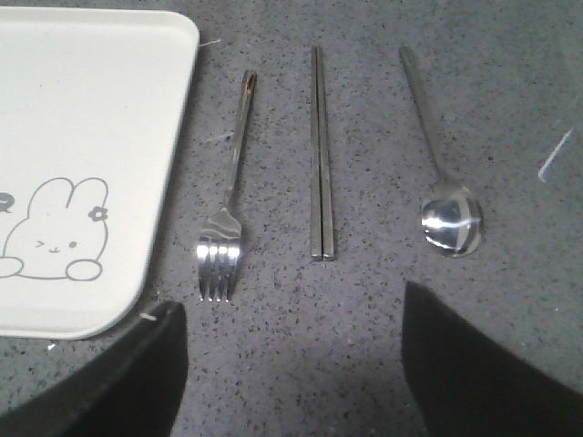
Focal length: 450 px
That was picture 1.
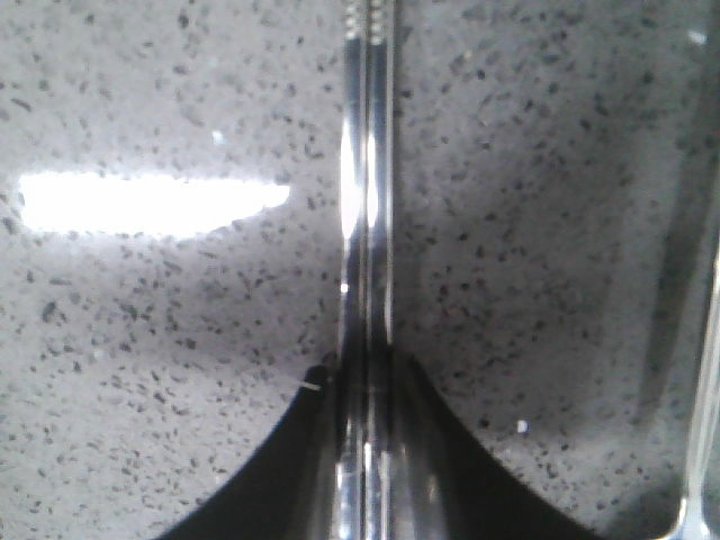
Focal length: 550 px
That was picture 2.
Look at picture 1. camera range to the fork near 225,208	28.1 centimetres
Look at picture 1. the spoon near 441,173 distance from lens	29.4 centimetres
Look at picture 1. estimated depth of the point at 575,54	35.7 centimetres
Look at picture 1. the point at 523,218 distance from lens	27.7 centimetres
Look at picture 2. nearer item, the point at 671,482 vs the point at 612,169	the point at 612,169
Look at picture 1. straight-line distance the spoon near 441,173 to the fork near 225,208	14.2 centimetres
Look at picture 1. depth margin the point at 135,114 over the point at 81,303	7.4 centimetres
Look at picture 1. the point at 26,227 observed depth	27.5 centimetres
